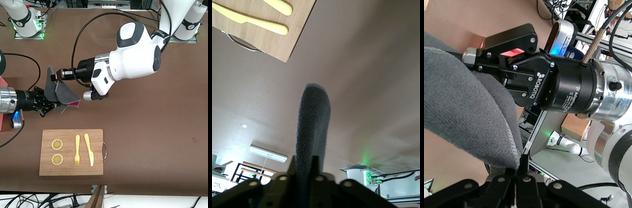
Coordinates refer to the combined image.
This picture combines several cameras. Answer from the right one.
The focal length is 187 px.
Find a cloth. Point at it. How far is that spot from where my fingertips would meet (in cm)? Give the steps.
Where the fingertips would meet: pixel (518, 165), depth ≈ 16.4 cm
Cloth: pixel (441, 107), depth ≈ 13.0 cm
Forward = object depth - fingertip depth = 13.0 - 16.4 = -3.4 cm
Right of the fingertips ≈ -5.1 cm
Down from the fingertips ≈ -5.3 cm
Distance = sqrt(forward^2 + right^2 + down^2) = sqrt((-3.4)^2 + (-5.1)^2 + (-5.3)^2) = 8.1 cm
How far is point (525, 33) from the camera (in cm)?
18.7
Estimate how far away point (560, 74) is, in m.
0.226
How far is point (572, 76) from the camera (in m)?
0.232
